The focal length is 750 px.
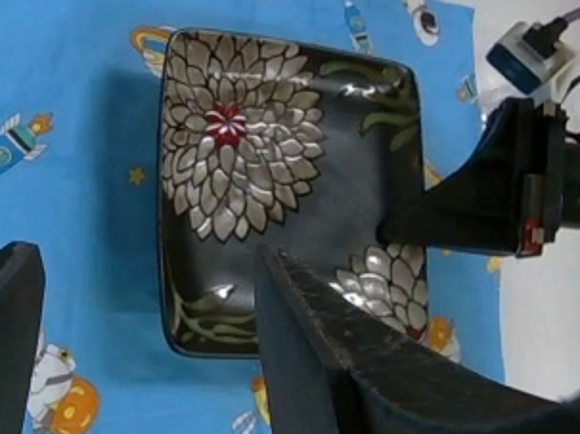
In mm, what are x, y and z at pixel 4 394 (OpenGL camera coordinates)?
(-44, -28, -113)

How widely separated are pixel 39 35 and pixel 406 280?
284mm

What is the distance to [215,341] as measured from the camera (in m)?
0.432

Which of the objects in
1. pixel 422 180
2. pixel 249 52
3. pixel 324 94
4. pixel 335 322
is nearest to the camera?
pixel 335 322

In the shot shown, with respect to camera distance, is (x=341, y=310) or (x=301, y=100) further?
(x=301, y=100)

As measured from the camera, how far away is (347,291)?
1.638ft

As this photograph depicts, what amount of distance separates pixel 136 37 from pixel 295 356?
40.7cm

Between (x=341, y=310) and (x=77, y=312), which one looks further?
(x=77, y=312)

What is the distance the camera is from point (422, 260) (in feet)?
1.721

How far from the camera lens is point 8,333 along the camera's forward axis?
0.116 meters

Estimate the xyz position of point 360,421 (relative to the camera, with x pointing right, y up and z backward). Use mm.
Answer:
(6, -19, -71)

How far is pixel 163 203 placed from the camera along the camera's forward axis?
0.424 metres

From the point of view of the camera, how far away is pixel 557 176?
1.585ft

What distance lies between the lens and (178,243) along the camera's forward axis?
0.427 m

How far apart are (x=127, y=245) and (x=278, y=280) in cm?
34.5

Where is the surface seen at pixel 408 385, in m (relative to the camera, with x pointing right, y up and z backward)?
(0.012, -0.017, -0.081)

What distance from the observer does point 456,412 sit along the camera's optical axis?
0.231 ft

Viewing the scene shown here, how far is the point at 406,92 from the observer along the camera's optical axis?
1.729 ft

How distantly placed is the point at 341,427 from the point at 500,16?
74.3 cm

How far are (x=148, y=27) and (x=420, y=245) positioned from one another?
229mm

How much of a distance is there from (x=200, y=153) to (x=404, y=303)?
0.565 ft

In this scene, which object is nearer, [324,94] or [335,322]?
[335,322]

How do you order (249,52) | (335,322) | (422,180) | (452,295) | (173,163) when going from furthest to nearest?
(452,295) → (422,180) → (249,52) → (173,163) → (335,322)
